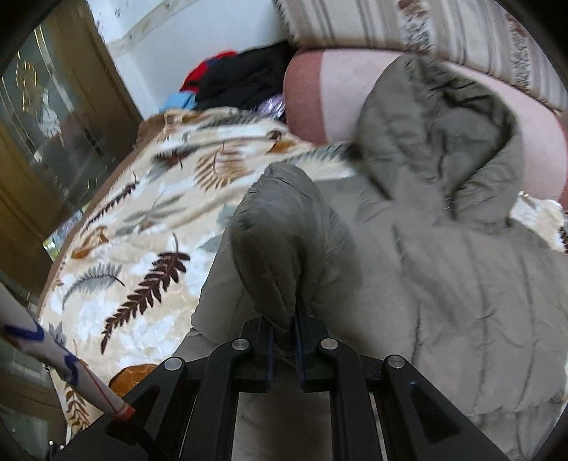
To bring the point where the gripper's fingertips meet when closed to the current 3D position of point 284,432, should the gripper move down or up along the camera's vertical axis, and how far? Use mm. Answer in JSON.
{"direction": "down", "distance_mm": 113}

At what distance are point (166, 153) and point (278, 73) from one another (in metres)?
0.340

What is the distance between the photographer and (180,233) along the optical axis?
30.9 cm

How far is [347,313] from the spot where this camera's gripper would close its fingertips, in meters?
0.046

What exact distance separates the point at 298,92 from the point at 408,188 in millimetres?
310

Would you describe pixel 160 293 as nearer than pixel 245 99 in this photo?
Yes

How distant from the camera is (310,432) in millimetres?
123

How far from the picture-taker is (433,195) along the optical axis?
0.217 m

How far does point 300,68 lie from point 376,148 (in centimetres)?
28.0

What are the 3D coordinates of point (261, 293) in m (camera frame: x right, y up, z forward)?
(-0.009, -0.022, 0.100)

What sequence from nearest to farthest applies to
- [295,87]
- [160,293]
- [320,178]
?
[160,293] → [320,178] → [295,87]

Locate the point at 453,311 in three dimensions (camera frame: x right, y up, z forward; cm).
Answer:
(13.5, -5.2, 12.7)

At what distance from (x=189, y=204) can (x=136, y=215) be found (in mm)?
147

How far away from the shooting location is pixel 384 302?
0.462 feet

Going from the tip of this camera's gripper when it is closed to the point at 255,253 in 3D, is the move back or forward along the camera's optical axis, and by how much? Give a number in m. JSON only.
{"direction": "back", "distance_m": 0.032}

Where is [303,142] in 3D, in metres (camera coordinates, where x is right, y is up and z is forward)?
(0.046, 0.209, 0.410)

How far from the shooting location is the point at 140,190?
44.0cm

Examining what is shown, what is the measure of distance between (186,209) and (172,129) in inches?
15.37

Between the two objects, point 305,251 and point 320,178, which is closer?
point 305,251

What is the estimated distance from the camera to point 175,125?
537 millimetres

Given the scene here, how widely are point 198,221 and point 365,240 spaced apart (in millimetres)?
251

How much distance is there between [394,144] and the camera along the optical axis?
22.5 cm

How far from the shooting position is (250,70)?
17.31 inches

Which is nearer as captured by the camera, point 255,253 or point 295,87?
point 255,253

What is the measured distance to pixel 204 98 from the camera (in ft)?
1.733

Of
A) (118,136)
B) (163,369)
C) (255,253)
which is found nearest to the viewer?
(163,369)

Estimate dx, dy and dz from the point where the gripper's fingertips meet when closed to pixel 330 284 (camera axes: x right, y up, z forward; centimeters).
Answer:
(3.5, 0.8, 2.3)
